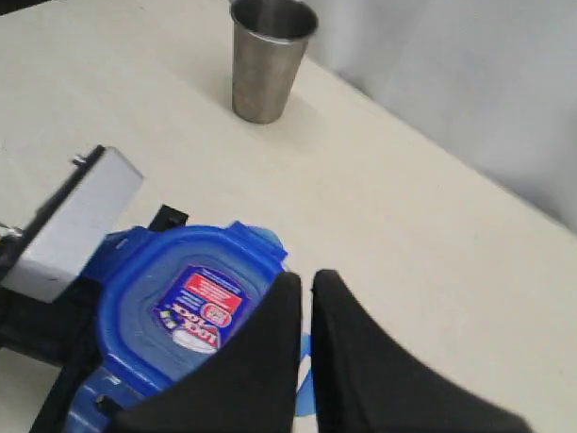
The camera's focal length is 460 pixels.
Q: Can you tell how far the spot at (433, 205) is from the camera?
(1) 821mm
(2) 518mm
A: (2)
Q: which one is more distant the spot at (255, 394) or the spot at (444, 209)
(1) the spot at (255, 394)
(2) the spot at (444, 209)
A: (2)
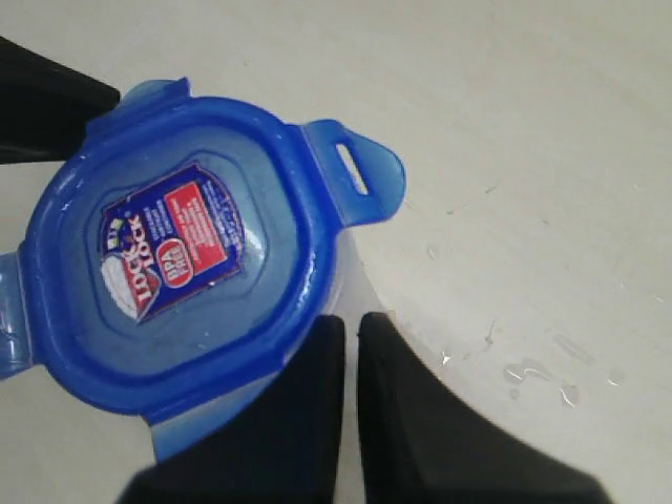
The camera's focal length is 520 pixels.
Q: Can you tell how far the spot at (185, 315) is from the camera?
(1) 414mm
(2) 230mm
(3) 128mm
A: (3)
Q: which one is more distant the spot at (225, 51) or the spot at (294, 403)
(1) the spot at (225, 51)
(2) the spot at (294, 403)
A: (1)
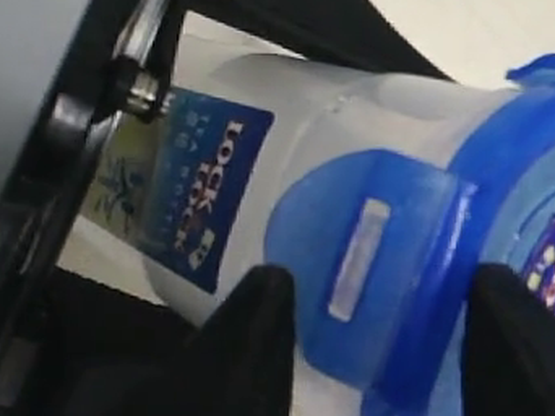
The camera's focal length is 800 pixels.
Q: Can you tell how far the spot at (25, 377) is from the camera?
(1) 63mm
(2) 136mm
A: (2)
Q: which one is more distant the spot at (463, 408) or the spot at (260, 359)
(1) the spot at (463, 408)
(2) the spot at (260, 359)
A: (1)
